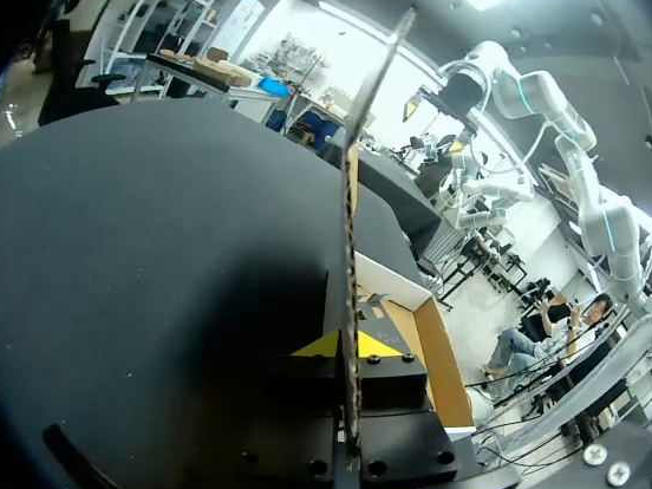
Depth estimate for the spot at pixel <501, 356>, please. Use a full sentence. The distance from the camera to the spot at pixel <501, 356> is 144.3cm.
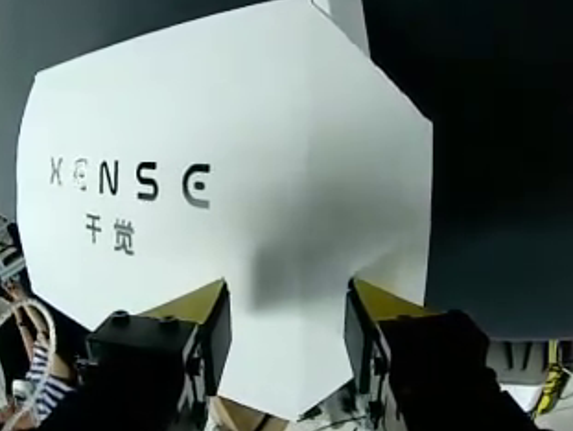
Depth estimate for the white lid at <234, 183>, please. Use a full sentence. The distance from the camera to the white lid at <234, 183> is 13.2cm.
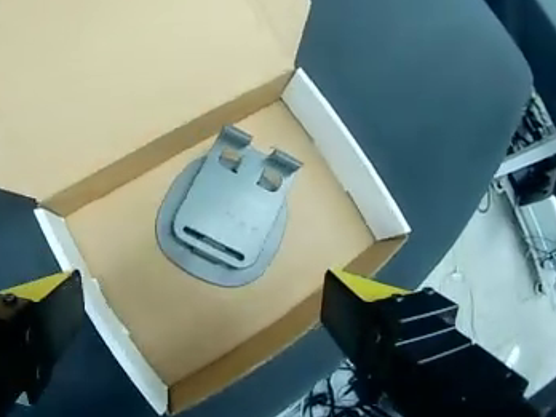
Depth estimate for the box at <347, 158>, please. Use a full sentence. The distance from the camera to the box at <347, 158> is 25.0cm.
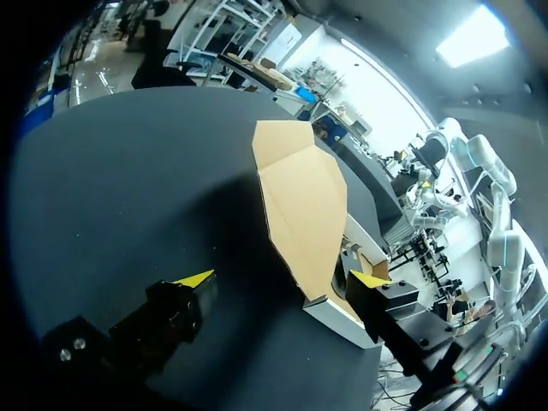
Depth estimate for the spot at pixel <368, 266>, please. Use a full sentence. The distance from the camera to the spot at pixel <368, 266> is 33.7cm.
